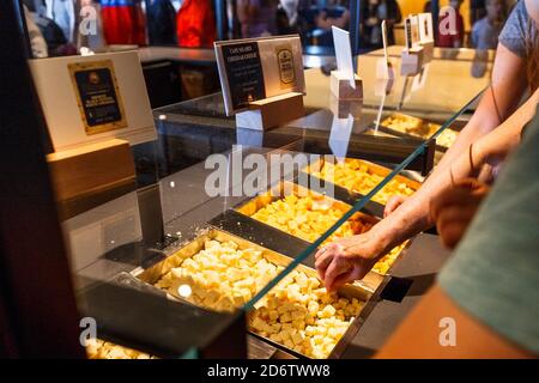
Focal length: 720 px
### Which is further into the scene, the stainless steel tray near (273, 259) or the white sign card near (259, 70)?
That would be the white sign card.

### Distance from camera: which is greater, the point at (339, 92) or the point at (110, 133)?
The point at (339, 92) is the farther one.

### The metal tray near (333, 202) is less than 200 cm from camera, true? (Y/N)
Y.

